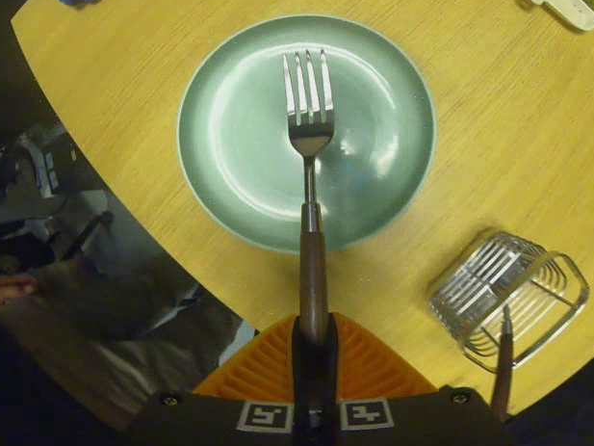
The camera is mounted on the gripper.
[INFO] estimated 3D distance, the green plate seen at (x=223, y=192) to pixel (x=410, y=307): 19.9 centimeters
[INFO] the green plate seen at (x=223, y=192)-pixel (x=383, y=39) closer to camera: Pixel (x=383, y=39)
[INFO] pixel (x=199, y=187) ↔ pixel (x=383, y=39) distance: 19.6 centimeters
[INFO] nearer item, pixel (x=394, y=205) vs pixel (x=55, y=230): Pixel (x=394, y=205)
